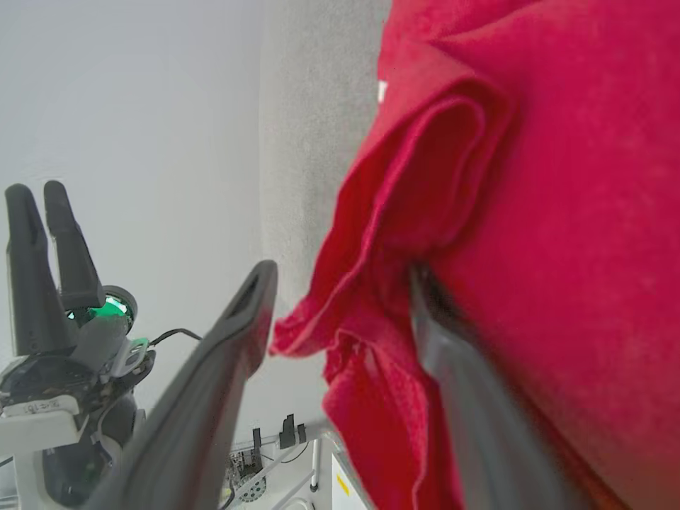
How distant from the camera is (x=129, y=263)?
1.942 feet

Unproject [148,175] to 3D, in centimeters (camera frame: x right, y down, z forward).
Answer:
(-31.0, -13.0, 55.4)

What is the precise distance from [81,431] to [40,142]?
0.525m

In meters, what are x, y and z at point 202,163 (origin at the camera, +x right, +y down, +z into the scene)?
(-0.230, -0.153, 0.577)

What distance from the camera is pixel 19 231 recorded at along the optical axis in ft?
0.589

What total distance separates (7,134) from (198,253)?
12.84 inches

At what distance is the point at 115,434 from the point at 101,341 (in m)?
0.058

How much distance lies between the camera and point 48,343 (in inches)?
7.00

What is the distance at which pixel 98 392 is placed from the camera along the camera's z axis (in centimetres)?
19.3

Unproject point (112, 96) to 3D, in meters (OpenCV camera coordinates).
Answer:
(-0.343, -0.240, 0.510)

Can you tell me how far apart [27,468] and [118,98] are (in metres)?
0.509

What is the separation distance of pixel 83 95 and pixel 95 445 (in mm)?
521

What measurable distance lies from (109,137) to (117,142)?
13 millimetres

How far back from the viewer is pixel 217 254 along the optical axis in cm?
63.1

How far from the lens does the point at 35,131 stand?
49.7cm

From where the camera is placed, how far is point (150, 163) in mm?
550

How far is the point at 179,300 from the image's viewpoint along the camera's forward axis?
0.640 metres

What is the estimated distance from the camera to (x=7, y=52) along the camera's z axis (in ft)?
1.516
